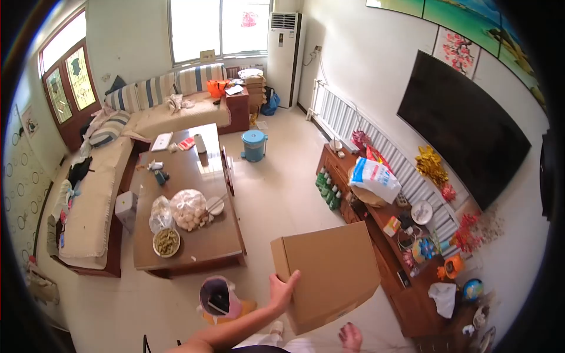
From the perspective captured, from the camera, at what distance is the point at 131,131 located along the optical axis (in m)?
1.93

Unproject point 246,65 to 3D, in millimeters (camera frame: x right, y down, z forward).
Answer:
(-537, -1829, 2571)

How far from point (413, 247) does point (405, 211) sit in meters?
0.39

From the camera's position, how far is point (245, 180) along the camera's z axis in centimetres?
184.0

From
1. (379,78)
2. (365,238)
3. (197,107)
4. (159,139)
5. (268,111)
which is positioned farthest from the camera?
(268,111)

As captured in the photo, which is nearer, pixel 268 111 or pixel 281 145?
pixel 281 145

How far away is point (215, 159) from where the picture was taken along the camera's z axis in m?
1.43

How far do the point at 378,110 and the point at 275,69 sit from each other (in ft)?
5.63

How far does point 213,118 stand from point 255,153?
2.544ft

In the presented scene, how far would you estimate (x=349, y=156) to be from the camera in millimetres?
1556

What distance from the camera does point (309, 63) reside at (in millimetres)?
2321

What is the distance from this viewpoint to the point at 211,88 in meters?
2.17

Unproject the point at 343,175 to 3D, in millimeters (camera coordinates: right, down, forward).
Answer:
(571, -3, 1528)

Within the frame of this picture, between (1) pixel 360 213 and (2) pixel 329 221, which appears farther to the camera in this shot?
(2) pixel 329 221

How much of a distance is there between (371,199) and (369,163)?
0.33m

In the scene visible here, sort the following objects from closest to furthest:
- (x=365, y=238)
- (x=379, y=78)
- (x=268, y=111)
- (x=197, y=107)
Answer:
(x=365, y=238)
(x=379, y=78)
(x=197, y=107)
(x=268, y=111)

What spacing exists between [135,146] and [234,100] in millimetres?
1576

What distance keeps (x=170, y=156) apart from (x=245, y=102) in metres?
1.19

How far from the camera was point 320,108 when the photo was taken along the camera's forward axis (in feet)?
8.01

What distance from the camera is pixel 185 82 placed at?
7.303 feet

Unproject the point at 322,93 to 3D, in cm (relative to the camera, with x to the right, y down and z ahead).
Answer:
(60.4, -113.1, 226.3)

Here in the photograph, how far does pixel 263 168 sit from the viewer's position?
205.2 cm

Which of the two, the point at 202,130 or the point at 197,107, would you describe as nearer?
the point at 202,130
